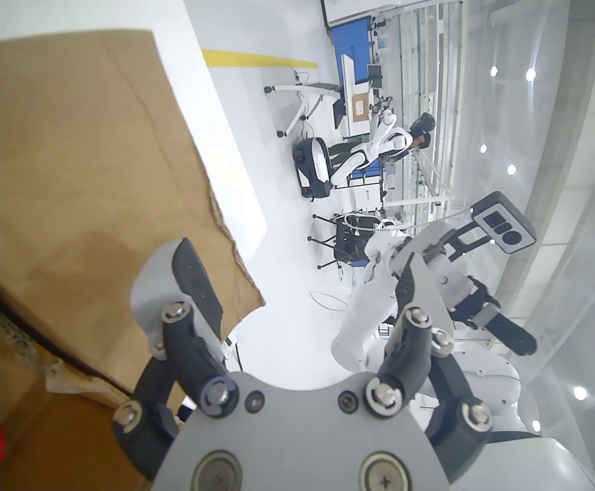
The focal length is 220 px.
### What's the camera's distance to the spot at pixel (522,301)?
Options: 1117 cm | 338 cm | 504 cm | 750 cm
504 cm

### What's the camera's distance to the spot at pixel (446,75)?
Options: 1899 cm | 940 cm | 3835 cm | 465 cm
465 cm

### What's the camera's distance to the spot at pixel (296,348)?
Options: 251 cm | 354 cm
251 cm

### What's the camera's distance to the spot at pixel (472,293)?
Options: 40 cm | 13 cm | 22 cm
22 cm

